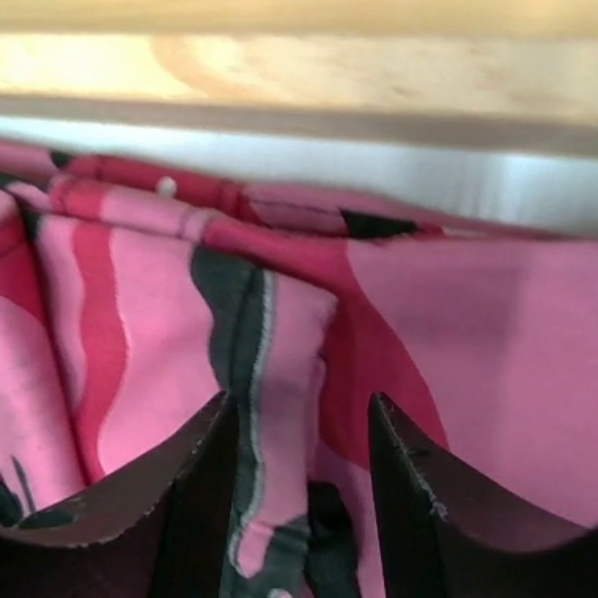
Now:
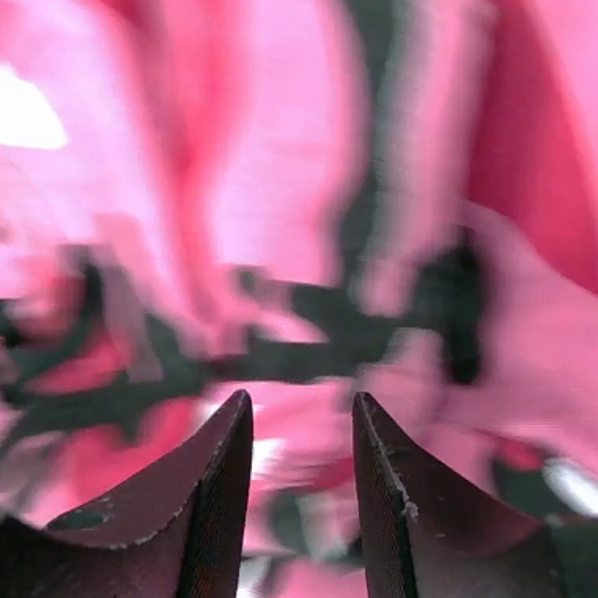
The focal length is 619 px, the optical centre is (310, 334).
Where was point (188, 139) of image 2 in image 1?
[78, 392]
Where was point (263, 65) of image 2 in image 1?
[140, 339]
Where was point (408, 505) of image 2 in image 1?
on the gripper
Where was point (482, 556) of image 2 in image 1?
on the gripper
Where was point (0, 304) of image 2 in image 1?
out of view
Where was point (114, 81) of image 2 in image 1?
[1, 351]
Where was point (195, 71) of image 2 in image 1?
[82, 330]
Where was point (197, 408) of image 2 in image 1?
out of view
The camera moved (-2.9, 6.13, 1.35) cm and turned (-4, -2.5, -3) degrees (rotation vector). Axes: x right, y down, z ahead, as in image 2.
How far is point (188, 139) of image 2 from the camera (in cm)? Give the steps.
In image 1: (78, 392)
Lens distortion: small
Corrected for the turn = (78, 392) rotated by (4, 2.5, 3) degrees = (108, 337)
Parallax in y = 337 - 139 = 198 px
Pixels from centre = 337 - 334 = 3 px
Depth = (focal length · move down - pixels from centre · move ahead) / parallax = (619 · 6.13 - 3 · 1.35) / 198 = (3794.47 - 4.05) / 198 = 3790.42 / 198 = 19.1 cm
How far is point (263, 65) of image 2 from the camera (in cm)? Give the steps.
In image 1: (140, 339)
Lens distortion: small
Corrected for the turn = (140, 339) rotated by (4, 2.5, 3) degrees = (169, 288)
Parallax in y = 288 - 65 = 223 px
Pixels from centre = 288 - 334 = -46 px
Depth = (focal length · move down - pixels from centre · move ahead) / parallax = (619 · 6.13 - (-46) · 1.35) / 223 = (3794.47 - (-62.1)) / 223 = 3856.57 / 223 = 17.3 cm
